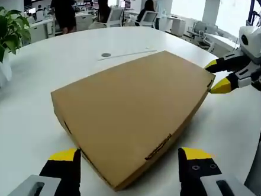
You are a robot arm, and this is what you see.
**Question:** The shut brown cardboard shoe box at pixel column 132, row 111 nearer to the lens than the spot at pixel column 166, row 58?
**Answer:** yes

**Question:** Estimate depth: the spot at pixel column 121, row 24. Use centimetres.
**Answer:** 256.2

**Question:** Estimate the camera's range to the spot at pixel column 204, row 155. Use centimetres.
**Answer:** 7.8

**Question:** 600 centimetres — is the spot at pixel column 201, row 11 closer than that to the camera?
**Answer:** yes

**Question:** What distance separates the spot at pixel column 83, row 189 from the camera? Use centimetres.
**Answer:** 14.3

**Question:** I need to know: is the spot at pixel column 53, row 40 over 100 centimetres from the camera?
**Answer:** no

